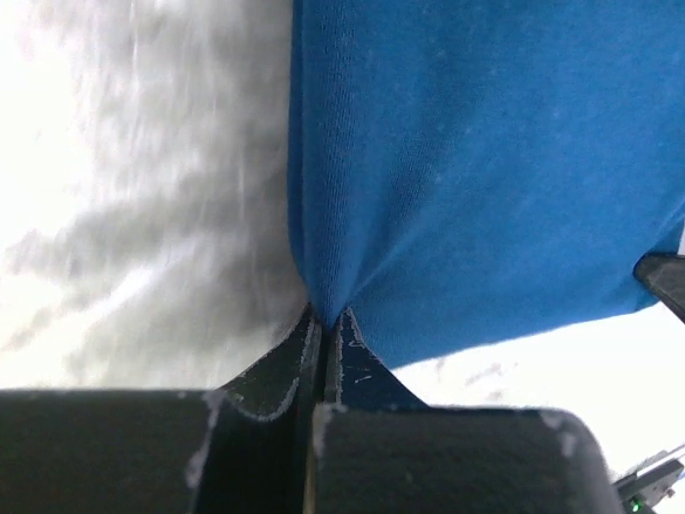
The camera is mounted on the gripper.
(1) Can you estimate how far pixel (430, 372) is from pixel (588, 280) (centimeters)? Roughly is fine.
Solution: 9 cm.
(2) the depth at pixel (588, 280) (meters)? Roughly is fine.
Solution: 0.22 m.
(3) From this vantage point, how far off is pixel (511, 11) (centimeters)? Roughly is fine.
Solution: 13 cm.
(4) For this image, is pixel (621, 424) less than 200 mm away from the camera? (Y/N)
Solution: N.
